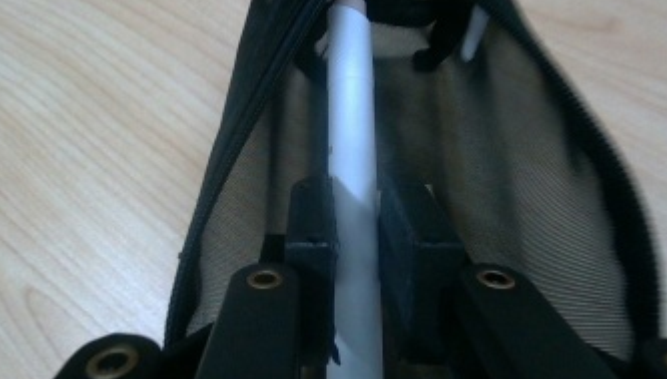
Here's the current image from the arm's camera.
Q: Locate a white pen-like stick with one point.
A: column 355, row 123
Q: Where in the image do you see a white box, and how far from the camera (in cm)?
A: I can't tell, because I don't see any white box.
